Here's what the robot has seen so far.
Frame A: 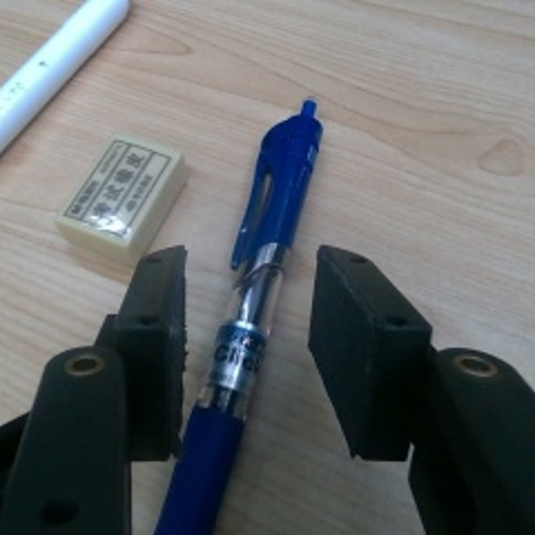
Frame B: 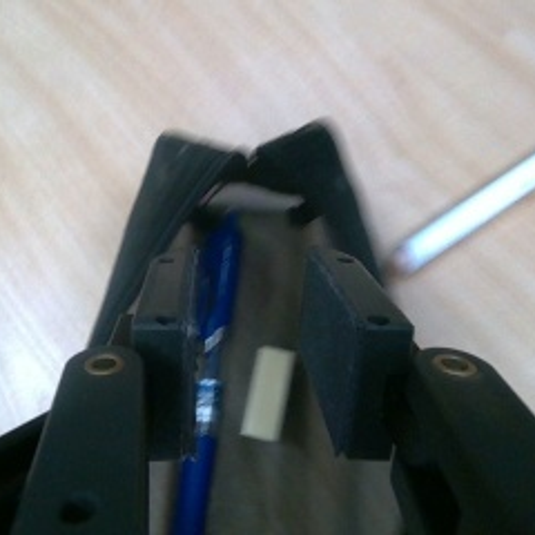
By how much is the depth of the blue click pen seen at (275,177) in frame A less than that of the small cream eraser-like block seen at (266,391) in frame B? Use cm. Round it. 5 centimeters
